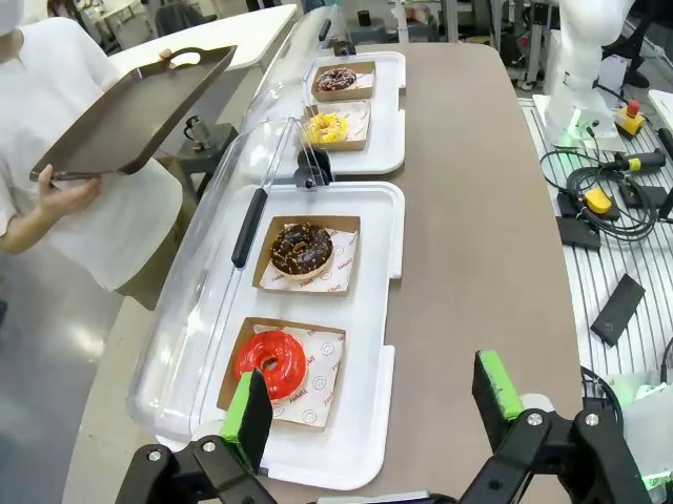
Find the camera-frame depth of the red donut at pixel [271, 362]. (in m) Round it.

~0.45 metres

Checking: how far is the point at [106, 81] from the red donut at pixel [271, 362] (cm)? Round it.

~62 centimetres

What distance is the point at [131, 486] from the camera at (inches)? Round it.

~3 inches

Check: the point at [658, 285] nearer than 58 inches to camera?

yes

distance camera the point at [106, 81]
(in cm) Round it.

~60 centimetres

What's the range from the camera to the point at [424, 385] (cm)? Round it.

~45 centimetres

